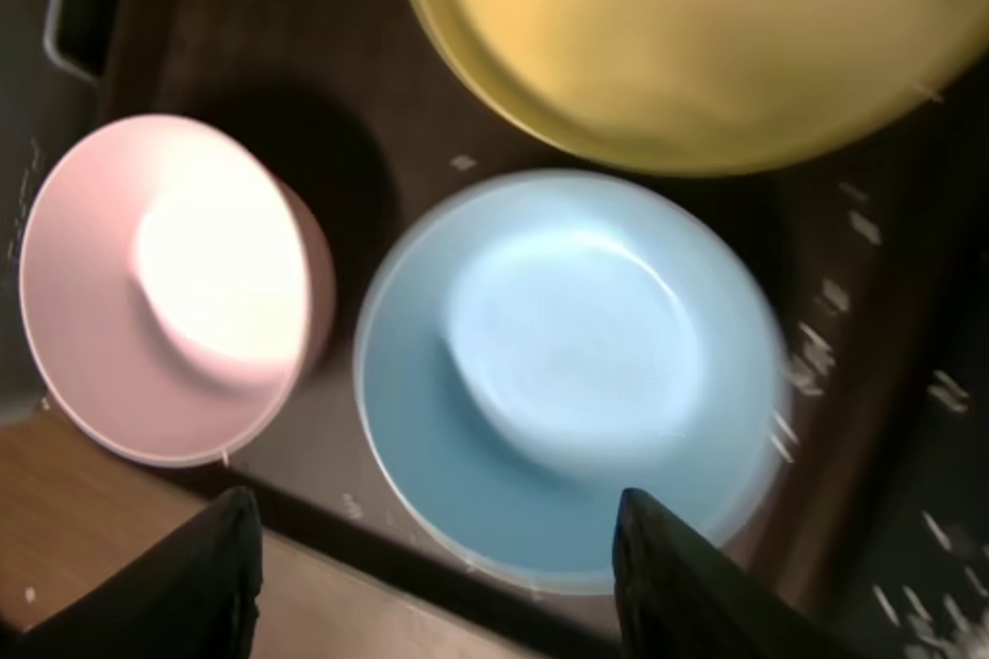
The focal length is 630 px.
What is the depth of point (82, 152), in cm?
21.9
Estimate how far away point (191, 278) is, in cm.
26.4
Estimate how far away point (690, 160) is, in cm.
19.8
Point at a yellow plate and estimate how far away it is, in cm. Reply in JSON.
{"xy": [675, 69], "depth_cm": 20.8}
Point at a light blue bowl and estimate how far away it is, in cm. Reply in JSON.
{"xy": [572, 380], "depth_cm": 22.3}
